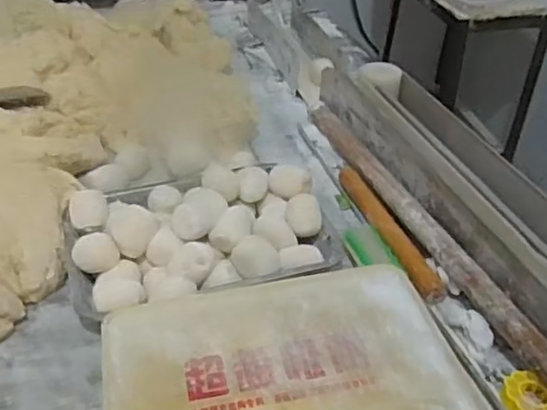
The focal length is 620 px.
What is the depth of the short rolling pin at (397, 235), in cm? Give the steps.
Edge pixels: (342, 167), (440, 300)
Physical size ≈ 24.2 cm
Size in pixels = √((440 − 342)² + (300 − 167)²) = 165 px
Depth = focal length × physical size / size in pixels = 620 × 24.2 / 165 = 90.9 cm
